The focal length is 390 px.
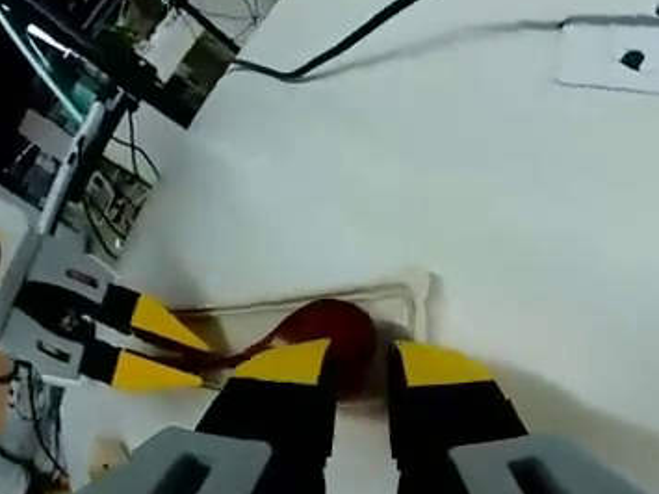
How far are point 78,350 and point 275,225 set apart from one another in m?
0.142

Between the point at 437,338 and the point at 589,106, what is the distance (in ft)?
0.344

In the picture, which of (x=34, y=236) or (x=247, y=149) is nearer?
(x=34, y=236)

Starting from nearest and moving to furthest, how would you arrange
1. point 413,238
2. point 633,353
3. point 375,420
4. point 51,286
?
point 633,353, point 375,420, point 413,238, point 51,286

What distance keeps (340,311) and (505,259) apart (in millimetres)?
62

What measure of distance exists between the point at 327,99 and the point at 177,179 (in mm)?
237

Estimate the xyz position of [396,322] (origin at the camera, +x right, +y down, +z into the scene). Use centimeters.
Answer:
(2.5, 3.0, 14.9)

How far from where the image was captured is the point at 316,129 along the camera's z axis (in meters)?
0.247

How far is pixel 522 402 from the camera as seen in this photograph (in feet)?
0.340

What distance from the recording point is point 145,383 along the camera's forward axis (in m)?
0.183

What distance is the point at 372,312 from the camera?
159 millimetres

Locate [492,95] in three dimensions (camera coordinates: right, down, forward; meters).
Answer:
(0.073, -0.066, 0.155)

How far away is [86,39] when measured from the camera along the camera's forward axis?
445 millimetres

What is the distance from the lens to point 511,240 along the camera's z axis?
5.00 inches

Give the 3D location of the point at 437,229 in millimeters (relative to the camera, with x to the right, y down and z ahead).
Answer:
(43, -6, 152)

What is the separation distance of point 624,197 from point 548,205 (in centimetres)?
2.8

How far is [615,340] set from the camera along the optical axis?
0.090m

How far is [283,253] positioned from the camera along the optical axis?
21.7 cm

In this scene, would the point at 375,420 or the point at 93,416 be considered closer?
the point at 375,420

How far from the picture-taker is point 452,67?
0.590 feet

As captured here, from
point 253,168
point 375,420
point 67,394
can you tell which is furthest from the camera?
point 67,394

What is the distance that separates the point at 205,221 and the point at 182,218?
0.054 m

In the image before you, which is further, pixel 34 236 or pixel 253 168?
pixel 253 168
